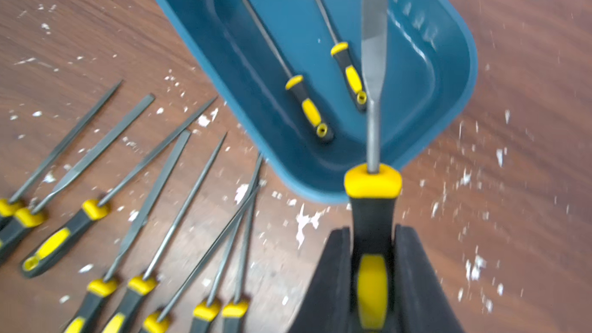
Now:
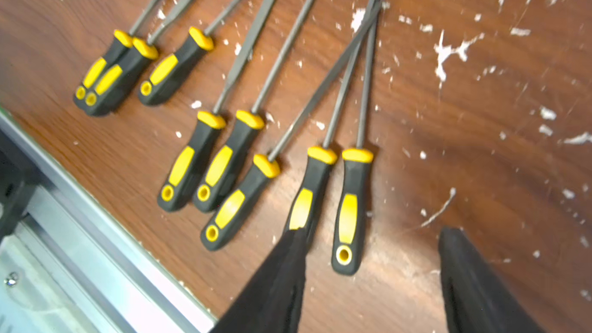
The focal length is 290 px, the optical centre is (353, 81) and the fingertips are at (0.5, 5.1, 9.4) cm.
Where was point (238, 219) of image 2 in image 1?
out of view
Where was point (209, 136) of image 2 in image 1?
[100, 303]
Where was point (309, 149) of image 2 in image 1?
[194, 309]
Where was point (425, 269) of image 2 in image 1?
out of view
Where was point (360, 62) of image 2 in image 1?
[241, 228]
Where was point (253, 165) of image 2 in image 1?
[142, 329]
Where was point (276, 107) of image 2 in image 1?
[168, 266]
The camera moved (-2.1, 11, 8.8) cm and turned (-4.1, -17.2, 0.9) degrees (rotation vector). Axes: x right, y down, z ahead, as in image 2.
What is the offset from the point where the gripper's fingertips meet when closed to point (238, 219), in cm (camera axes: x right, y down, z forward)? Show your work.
In image 1: out of view, so can't triangulate
Depth by eye ≈ 17.4 cm
Right of the camera ≈ -7.0 cm
Down from the camera ≈ 7.8 cm
From the fingertips = (right, down, depth) - fingertips = (-7.0, 7.8, 17.4) - (0.5, 5.1, 9.4) = (-7.5, 2.7, 8.0) cm
Between the fingers? no
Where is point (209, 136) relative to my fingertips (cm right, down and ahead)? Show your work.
In image 1: (100, 303)
Lens distortion: small, but non-square pixels can throw off triangulation
Depth by eye ≈ 19.2 cm
Right of the camera ≈ -9.6 cm
Down from the camera ≈ 3.4 cm
From the fingertips = (right, down, depth) - fingertips = (-9.6, 3.4, 19.2) - (0.5, 5.1, 9.4) = (-10.1, -1.7, 9.8) cm
Between the fingers? no
